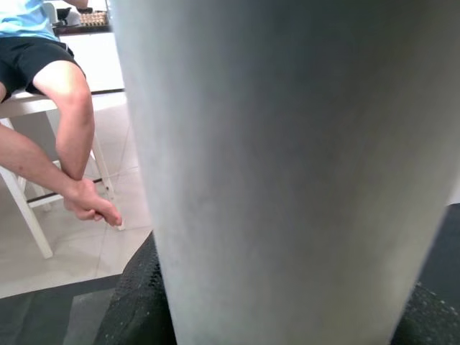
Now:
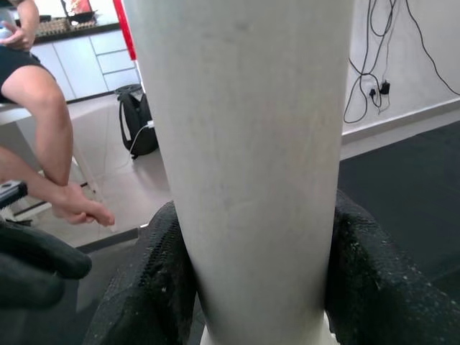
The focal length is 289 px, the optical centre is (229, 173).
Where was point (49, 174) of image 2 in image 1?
[65, 167]
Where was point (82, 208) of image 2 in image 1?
[92, 205]
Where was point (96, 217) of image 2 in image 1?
[104, 216]
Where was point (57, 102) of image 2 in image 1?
[83, 99]
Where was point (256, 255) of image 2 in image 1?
out of view
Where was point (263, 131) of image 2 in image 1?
out of view
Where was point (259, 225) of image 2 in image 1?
out of view
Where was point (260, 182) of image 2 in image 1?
out of view
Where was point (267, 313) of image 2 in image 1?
out of view
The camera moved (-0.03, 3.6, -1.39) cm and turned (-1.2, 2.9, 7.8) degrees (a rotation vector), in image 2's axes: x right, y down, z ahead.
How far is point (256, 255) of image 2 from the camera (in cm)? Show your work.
Same point in image 1: out of view, so can't triangulate
Depth ~ 5.8 cm
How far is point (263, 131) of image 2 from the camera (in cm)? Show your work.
Same point in image 1: out of view, so can't triangulate
Depth ~ 5.0 cm
